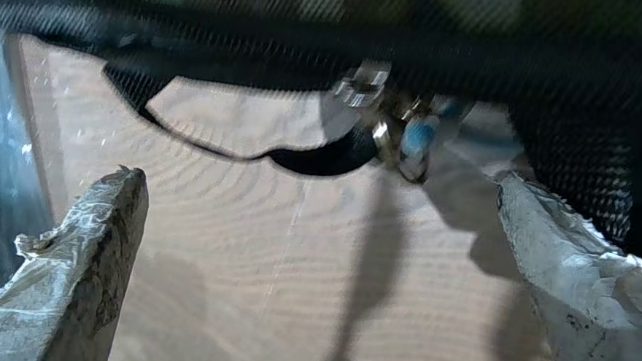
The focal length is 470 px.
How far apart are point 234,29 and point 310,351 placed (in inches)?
10.54

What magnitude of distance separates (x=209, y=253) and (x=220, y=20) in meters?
0.276

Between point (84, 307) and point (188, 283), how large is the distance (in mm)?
311

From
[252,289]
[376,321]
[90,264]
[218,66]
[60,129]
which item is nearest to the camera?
[90,264]

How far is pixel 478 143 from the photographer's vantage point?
0.235m

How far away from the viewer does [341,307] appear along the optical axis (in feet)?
0.981

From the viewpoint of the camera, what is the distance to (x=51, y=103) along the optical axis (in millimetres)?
425

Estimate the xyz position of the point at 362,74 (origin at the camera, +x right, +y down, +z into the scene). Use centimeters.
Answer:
(0.7, -2.0, 8.9)

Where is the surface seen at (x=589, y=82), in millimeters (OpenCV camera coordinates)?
(41, -15, 76)

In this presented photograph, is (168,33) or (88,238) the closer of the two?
(88,238)

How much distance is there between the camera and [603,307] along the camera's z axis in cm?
8.1

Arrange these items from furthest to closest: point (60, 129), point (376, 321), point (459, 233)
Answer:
point (60, 129), point (376, 321), point (459, 233)

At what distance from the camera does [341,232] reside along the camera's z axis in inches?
11.30

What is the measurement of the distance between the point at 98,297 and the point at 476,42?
80mm

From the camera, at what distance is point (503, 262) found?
241 mm

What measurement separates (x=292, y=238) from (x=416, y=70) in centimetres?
23.3

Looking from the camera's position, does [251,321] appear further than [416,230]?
Yes

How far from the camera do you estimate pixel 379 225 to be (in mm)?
273

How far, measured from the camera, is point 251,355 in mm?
354

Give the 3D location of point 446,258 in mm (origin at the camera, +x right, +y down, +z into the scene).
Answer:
(67, 42, 257)

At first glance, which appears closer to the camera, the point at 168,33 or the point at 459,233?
the point at 168,33

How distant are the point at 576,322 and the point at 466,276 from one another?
170 millimetres

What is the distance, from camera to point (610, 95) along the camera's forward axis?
0.076 metres
